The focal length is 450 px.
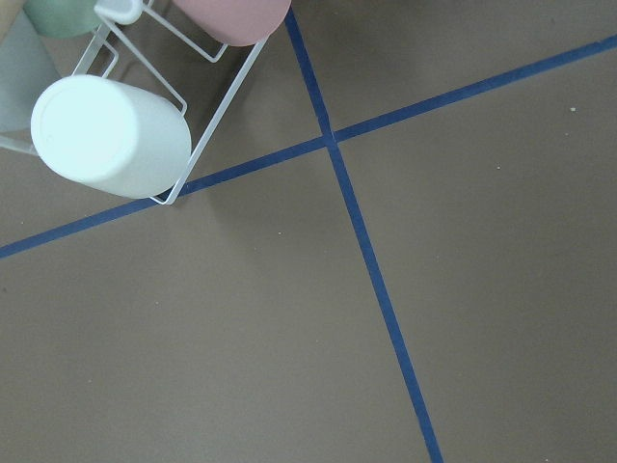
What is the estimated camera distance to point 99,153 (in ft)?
0.773

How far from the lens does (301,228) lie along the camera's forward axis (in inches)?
15.36

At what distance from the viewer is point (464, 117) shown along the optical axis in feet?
1.235

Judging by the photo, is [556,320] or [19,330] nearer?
[556,320]

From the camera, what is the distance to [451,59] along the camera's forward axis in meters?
0.376

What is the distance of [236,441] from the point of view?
0.400m

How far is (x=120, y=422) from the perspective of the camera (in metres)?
0.408

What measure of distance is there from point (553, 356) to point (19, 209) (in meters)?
0.489

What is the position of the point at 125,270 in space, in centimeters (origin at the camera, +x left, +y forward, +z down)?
(16.5, 40.4, 3.3)

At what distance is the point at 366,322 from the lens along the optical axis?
1.272 ft

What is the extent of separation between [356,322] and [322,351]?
0.039 m

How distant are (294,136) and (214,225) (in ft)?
0.344

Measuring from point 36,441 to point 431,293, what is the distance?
38.7 cm

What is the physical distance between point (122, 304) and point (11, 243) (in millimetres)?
121

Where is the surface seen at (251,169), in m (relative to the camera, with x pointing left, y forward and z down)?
(0.051, 0.392, -0.057)

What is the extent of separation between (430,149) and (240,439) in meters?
0.303

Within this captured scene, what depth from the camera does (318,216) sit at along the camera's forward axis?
0.389 metres

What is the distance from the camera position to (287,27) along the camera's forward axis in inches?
15.20

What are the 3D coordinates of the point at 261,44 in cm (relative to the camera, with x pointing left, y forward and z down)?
(4.0, 38.4, -16.2)

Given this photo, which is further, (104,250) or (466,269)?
(104,250)

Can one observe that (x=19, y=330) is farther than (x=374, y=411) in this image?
Yes
